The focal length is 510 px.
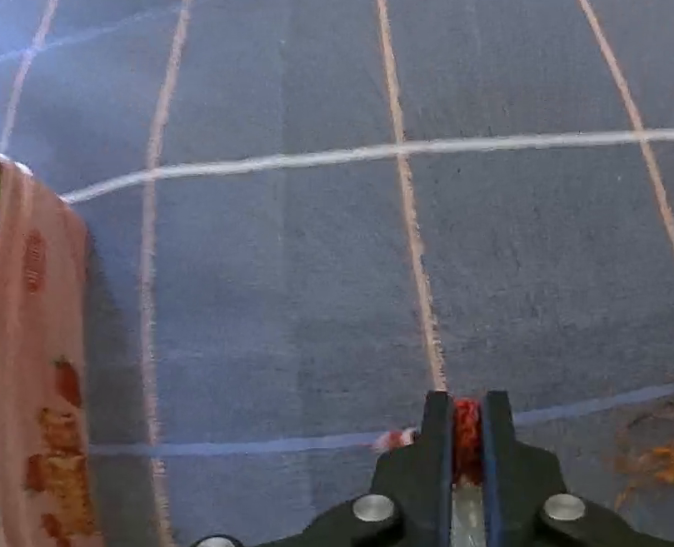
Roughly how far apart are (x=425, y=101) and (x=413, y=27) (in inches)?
1.51

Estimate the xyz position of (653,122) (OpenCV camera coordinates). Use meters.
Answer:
(0.116, -0.058, 0.160)

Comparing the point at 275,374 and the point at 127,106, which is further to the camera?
the point at 127,106

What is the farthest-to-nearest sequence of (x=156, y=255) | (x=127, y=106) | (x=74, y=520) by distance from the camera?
(x=127, y=106)
(x=156, y=255)
(x=74, y=520)

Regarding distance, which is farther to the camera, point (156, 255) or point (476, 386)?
point (156, 255)

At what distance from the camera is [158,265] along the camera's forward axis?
0.165m

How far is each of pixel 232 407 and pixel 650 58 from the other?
206mm

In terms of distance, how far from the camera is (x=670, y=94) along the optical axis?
16.3 cm

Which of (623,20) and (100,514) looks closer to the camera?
(100,514)

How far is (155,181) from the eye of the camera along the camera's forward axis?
0.576ft

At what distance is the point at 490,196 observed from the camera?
0.159 metres

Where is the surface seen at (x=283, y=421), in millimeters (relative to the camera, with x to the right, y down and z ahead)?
(-17, 42, 144)

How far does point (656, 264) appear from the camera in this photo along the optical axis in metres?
0.143

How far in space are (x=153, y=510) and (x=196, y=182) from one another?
108 mm

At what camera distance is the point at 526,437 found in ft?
0.437

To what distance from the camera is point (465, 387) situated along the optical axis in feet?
0.461

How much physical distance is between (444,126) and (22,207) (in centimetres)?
14.3

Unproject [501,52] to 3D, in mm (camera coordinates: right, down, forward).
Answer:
(60, -86, 177)

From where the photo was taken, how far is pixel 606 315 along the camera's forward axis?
141mm

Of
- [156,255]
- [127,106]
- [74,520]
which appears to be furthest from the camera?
[127,106]

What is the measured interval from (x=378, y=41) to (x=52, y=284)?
0.147 metres

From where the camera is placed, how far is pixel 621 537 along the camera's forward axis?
6.1 centimetres

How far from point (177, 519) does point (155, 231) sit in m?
0.093
